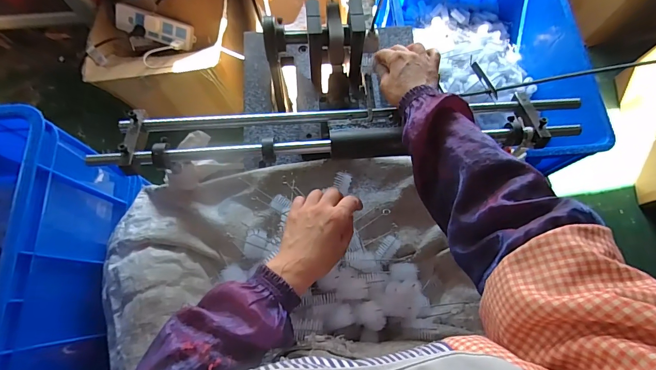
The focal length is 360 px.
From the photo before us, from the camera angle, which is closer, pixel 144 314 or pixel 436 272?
pixel 144 314

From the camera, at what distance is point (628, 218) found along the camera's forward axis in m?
1.202

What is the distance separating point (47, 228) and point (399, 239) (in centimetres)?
54.0

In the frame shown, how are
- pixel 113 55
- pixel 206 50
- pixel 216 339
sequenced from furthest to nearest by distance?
pixel 113 55, pixel 206 50, pixel 216 339

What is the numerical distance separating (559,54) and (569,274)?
749mm

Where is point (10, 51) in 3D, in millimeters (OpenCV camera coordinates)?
(-1143, -484, 1355)

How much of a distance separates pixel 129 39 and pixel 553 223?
136.1 centimetres

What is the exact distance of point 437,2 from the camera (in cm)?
98.8

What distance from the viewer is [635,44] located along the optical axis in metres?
1.144

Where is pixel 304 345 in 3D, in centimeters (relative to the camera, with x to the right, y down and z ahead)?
(-2.6, 18.3, 43.0)

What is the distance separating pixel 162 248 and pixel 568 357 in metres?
0.499

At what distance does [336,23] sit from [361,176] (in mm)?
234

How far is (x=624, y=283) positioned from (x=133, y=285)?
548 millimetres

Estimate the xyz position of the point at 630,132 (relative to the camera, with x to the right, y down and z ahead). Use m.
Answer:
(1.032, -0.180, 1.181)

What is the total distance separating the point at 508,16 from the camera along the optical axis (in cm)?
97.8

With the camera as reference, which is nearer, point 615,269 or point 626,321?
point 626,321

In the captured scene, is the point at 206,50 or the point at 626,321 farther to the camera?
the point at 206,50

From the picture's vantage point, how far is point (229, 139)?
619mm

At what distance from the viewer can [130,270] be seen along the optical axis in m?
0.533

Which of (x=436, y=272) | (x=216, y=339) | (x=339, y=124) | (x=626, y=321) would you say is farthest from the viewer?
(x=436, y=272)

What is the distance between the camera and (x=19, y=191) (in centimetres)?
47.1

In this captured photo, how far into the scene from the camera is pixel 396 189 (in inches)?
22.28

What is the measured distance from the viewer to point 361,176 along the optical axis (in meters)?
0.582
